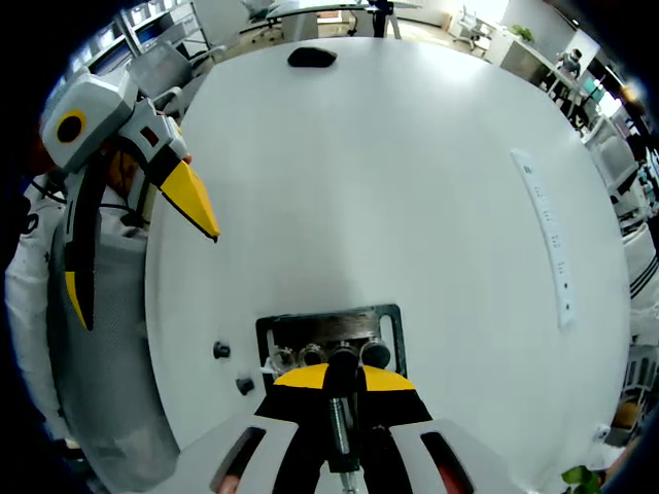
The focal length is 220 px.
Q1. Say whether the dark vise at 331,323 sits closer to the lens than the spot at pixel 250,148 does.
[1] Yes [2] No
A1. 1

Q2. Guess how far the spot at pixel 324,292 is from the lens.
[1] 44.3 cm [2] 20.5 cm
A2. 2

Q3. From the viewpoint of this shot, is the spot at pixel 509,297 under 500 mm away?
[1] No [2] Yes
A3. 2

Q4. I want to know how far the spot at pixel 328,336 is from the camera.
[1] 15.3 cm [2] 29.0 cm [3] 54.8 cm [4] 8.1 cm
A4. 1

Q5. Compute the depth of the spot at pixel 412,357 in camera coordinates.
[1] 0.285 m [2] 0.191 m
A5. 2

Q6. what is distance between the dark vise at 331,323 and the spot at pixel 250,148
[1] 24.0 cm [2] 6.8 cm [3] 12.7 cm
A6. 1

